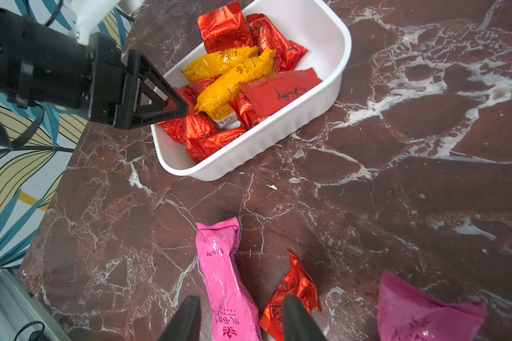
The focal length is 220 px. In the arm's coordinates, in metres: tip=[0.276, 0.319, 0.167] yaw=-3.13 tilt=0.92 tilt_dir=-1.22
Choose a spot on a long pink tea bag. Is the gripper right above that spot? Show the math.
Long pink tea bag: at (233, 307)
Spot straight below the gripper: (299, 289)
Error right in the image ≈ -0.060 m
Error up in the image ≈ -0.014 m
Image right, in the arm's axes = (cos(yaw), sin(yaw)) = (cos(-3.13), sin(-3.13)) = (-1.000, -0.012)
Image up, in the arm's axes = (-sin(yaw), cos(yaw)) = (0.012, -1.000)
Move = error right · image right + error up · image up = -0.060 · (-1.000, -0.012) + (-0.014) · (0.012, -1.000) = (0.060, 0.015) m
Target = tip + move = (0.276, 0.319) + (0.060, 0.015) = (0.336, 0.334) m
Length of the move = √(0.060² + 0.015²) = 0.062 m
Lined up (within 0.02 m)? 0.062 ≥ 0.02, so no
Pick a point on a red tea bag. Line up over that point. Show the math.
Red tea bag: at (224, 29)
Spot straight below the gripper: (299, 289)
Error right in the image ≈ -0.049 m
Error up in the image ≈ 0.274 m
Image right, in the arm's axes = (cos(yaw), sin(yaw)) = (cos(-3.13), sin(-3.13)) = (-1.000, -0.012)
Image up, in the arm's axes = (-sin(yaw), cos(yaw)) = (0.012, -1.000)
Move = error right · image right + error up · image up = -0.049 · (-1.000, -0.012) + 0.274 · (0.012, -1.000) = (0.052, -0.273) m
Target = tip + move = (0.276, 0.319) + (0.052, -0.273) = (0.328, 0.046) m
Length of the move = √(0.052² + (-0.273)²) = 0.278 m
Lined up before moving (within 0.02 m)? 0.278 ≥ 0.02, so no
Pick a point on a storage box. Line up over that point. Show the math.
Storage box: at (301, 15)
Spot straight below the gripper: (299, 289)
Error right in the image ≈ 0.040 m
Error up in the image ≈ 0.298 m
Image right, in the arm's axes = (cos(yaw), sin(yaw)) = (cos(-3.13), sin(-3.13)) = (-1.000, -0.012)
Image up, in the arm's axes = (-sin(yaw), cos(yaw)) = (0.012, -1.000)
Move = error right · image right + error up · image up = 0.040 · (-1.000, -0.012) + 0.298 · (0.012, -1.000) = (-0.036, -0.298) m
Target = tip + move = (0.276, 0.319) + (-0.036, -0.298) = (0.240, 0.021) m
Length of the move = √((-0.036)² + (-0.298)²) = 0.300 m
Lined up before moving (within 0.02 m)? 0.300 ≥ 0.02, so no
